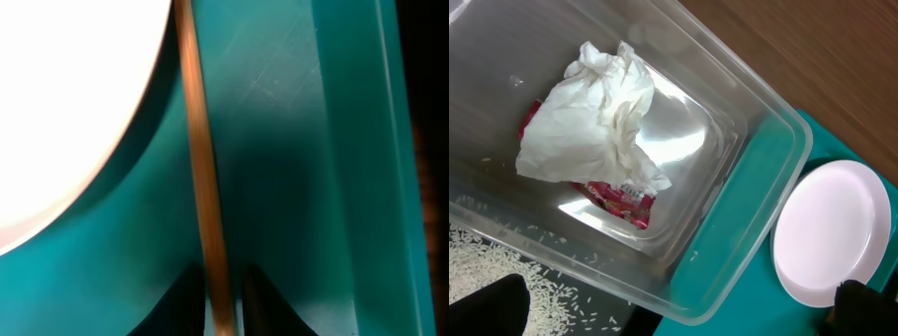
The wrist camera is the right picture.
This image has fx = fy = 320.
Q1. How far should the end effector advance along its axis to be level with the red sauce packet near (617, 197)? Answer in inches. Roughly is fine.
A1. 7 in from the fingertips.

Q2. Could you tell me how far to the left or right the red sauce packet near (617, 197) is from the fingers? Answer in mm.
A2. I'd say 56 mm to the left.

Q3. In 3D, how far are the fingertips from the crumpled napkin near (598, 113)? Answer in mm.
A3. Close to 198 mm.

